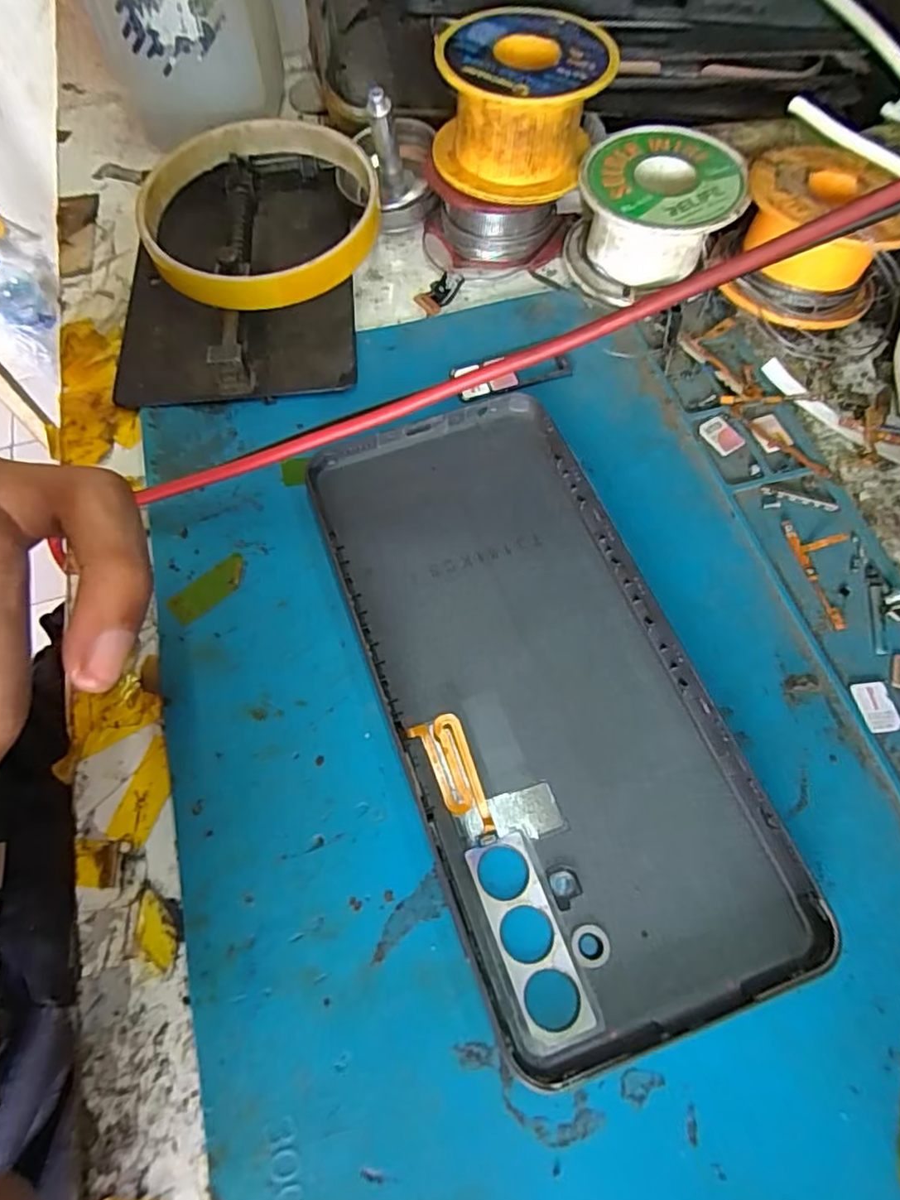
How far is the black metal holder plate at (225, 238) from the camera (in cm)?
21.5
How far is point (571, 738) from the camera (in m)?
0.152
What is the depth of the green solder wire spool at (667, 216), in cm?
20.5
